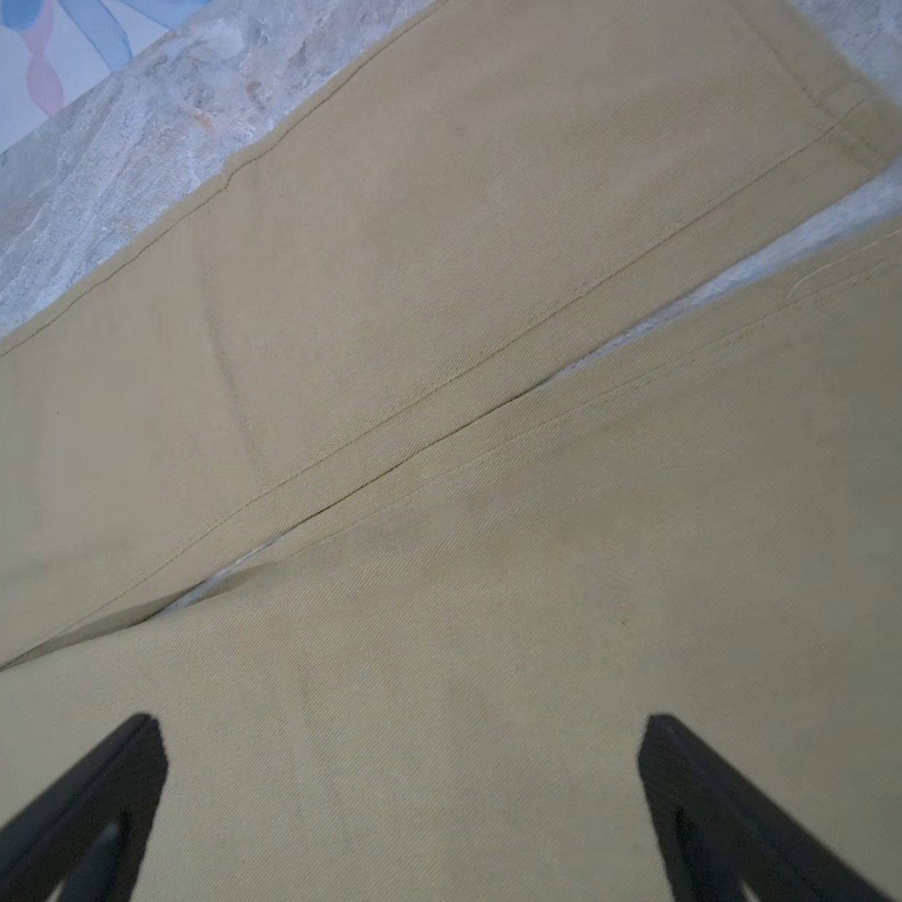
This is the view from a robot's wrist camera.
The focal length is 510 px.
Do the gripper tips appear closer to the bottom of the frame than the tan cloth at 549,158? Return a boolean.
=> true
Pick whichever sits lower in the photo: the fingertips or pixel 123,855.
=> pixel 123,855
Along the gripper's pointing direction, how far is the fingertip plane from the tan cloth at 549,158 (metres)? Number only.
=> 0.225
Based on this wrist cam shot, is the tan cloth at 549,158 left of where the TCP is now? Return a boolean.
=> false
